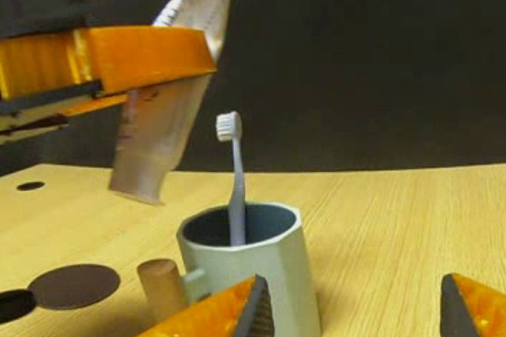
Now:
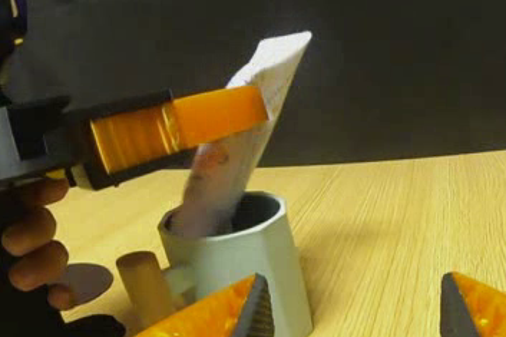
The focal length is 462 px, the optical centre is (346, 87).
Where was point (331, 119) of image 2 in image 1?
[335, 128]
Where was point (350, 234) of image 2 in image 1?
[354, 242]
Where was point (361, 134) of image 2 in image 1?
[366, 143]
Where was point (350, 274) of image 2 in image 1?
[354, 282]
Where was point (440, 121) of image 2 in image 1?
[445, 133]
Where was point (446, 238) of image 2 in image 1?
[448, 250]
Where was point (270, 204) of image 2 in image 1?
[285, 216]
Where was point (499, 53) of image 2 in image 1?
[505, 68]
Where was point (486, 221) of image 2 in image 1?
[487, 234]
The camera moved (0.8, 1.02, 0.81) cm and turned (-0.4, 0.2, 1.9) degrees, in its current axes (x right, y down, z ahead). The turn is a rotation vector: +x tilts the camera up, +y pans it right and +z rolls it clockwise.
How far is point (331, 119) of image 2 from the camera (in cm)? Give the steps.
Same point in image 1: (335, 128)
Lens distortion: too large to triangulate
Depth by eye ≈ 64.1 cm
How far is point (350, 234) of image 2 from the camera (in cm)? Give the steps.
Same point in image 1: (354, 242)
Lens distortion: too large to triangulate
Depth by eye ≈ 41.8 cm
